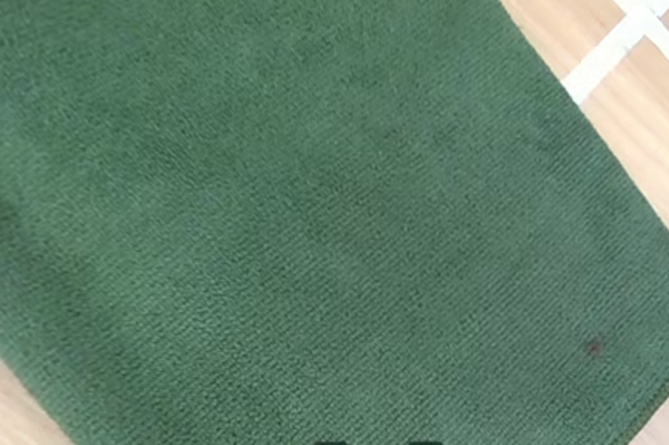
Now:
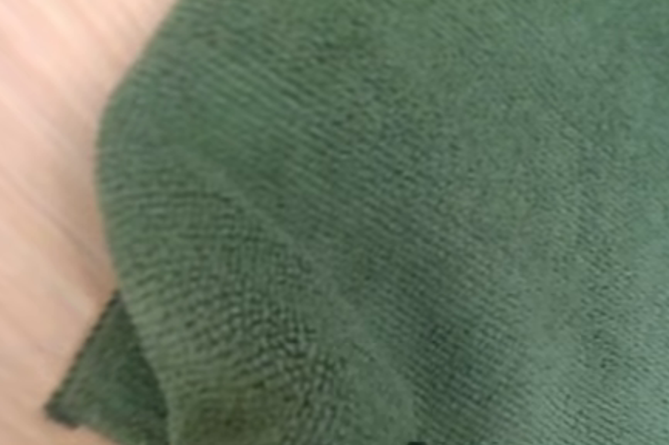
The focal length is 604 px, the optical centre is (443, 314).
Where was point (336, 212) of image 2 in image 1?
[272, 235]
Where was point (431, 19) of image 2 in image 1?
[318, 103]
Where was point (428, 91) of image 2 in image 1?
[324, 148]
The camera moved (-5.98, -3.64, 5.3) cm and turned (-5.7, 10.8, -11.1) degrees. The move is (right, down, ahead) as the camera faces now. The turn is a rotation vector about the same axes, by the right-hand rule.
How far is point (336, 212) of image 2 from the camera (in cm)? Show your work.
Same point in image 1: (272, 235)
Lens distortion: small
With the camera's turn undone = (272, 235) rotated by (5.7, -10.8, 11.1) degrees = (163, 118)
Shift in x = 163 - 336 = -173 px
Pixels from centre = 163 - 443 = -280 px
Depth = (focal length * move right - pixels from centre * move ahead) / shift = (604 * (-5.98) - (-280) * 5.3) / (-173) = (-3611.92 - (-1484)) / (-173) = -2127.92 / (-173) = 12.3 cm
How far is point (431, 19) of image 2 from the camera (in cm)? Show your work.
Same point in image 1: (318, 103)
Lens distortion: small
With the camera's turn undone = (318, 103) rotated by (5.7, -10.8, 11.1) degrees = (240, -15)
Shift in x = 240 - 431 = -191 px
Pixels from centre = 240 - 443 = -203 px
Depth = (focal length * move right - pixels from centre * move ahead) / shift = (604 * (-5.98) - (-203) * 5.3) / (-191) = (-3611.92 - (-1075.9)) / (-191) = -2536.02 / (-191) = 13.3 cm
